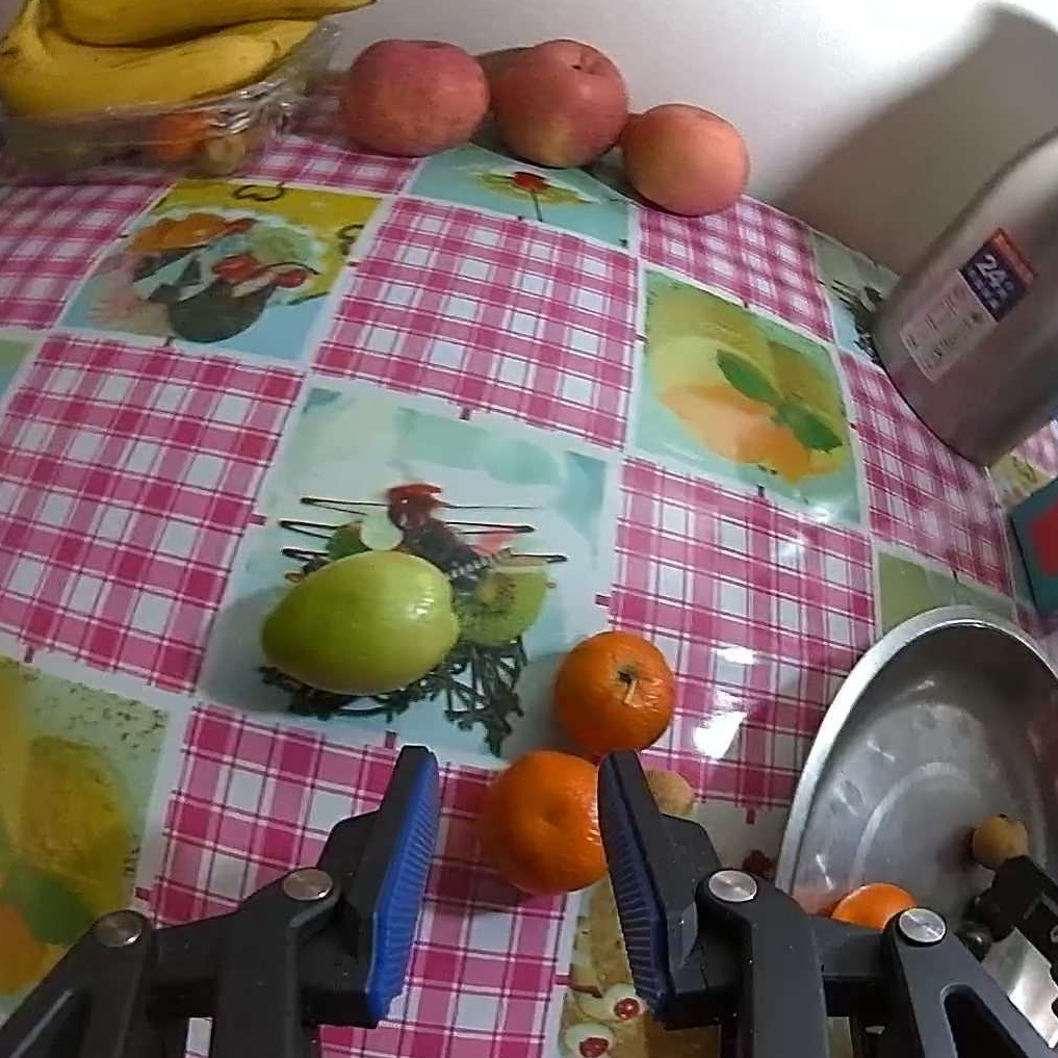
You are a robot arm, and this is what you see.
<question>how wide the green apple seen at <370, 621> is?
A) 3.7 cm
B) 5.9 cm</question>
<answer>A</answer>
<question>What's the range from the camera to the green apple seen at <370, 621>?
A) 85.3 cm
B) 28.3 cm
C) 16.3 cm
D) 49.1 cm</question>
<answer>C</answer>
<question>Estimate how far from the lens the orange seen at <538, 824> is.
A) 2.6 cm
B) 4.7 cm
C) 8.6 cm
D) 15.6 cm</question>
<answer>D</answer>
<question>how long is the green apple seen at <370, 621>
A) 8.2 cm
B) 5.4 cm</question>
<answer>B</answer>
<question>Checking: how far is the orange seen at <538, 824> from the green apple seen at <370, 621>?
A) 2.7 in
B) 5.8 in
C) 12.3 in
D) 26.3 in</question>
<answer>A</answer>
